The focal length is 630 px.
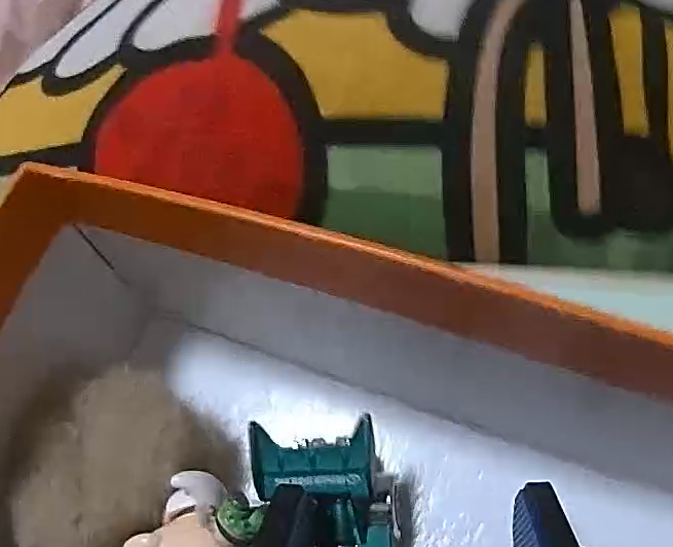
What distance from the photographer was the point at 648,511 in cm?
12.9

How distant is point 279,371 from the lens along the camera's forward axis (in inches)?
6.44

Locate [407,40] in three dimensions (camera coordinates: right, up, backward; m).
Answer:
(0.019, 0.066, -0.168)

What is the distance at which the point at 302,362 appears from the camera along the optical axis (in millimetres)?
160

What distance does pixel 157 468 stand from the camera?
141mm

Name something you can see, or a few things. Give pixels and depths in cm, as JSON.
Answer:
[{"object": "beige furry ball", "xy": [101, 463], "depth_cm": 14.2}]

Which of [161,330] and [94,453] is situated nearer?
[94,453]

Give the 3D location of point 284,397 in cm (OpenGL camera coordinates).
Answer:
(-1.4, -3.2, -15.9)

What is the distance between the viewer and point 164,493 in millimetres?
139

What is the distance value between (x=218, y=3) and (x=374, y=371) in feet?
0.410

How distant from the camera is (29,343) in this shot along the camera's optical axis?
14.6 cm

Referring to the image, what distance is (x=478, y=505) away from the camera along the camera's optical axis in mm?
137

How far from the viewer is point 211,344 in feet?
0.561

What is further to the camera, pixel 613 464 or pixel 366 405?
pixel 366 405

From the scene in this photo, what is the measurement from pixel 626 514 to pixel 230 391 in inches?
4.15

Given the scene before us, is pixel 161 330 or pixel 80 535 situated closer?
pixel 80 535

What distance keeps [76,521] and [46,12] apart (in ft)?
1.871

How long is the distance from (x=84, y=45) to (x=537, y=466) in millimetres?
197
